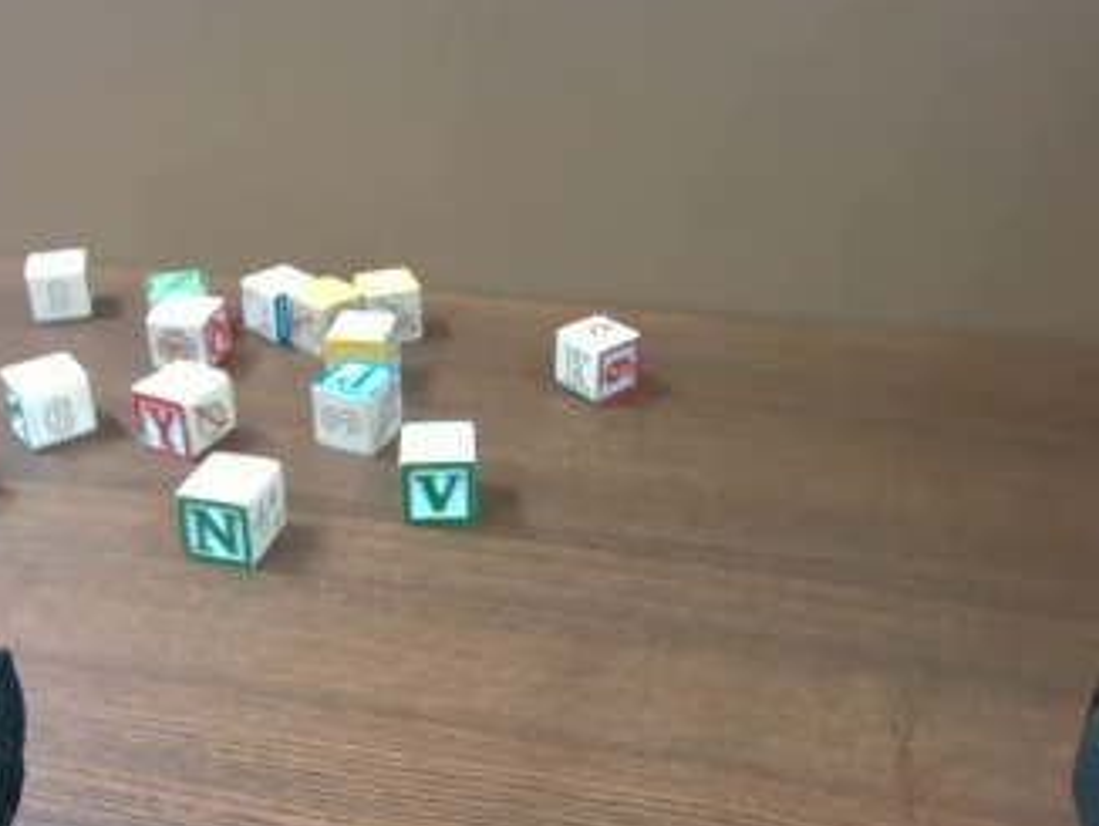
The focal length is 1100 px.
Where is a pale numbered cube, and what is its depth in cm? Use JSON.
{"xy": [183, 396], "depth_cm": 47.6}
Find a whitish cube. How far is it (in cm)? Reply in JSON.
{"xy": [355, 392], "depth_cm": 48.1}
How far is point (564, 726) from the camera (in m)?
0.34
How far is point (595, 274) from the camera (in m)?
0.64
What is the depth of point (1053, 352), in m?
0.59
